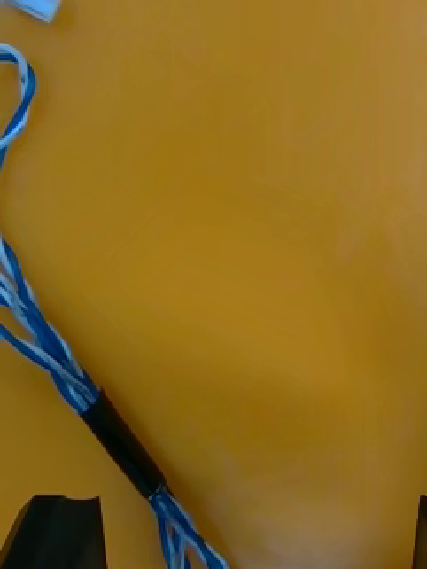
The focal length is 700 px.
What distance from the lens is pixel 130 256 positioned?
12.1 centimetres

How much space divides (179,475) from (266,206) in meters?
0.051

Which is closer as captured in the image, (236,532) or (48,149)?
(48,149)

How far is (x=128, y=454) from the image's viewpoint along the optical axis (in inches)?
5.07

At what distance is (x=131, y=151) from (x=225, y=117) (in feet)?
0.055

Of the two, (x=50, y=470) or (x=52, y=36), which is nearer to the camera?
(x=52, y=36)

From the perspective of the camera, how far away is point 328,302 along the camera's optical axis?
4.88 inches

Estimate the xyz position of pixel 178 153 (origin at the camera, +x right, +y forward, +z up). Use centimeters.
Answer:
(-0.6, 11.6, 2.2)

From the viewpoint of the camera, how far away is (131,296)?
12.3 cm

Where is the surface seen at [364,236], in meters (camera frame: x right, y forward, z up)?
(0.026, 0.121, 0.008)

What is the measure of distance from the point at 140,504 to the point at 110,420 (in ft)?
0.059

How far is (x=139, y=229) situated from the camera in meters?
0.120

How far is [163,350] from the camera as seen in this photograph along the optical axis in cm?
12.6

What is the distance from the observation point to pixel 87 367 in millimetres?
127

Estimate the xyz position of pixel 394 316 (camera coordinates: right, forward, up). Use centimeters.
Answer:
(3.2, 12.5, -0.6)

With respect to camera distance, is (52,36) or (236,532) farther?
(236,532)

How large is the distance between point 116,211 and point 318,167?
0.115 ft

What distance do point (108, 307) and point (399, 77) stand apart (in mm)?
63

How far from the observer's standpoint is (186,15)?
11.0 centimetres

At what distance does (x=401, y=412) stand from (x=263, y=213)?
1.76 inches

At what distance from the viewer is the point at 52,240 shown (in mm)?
120
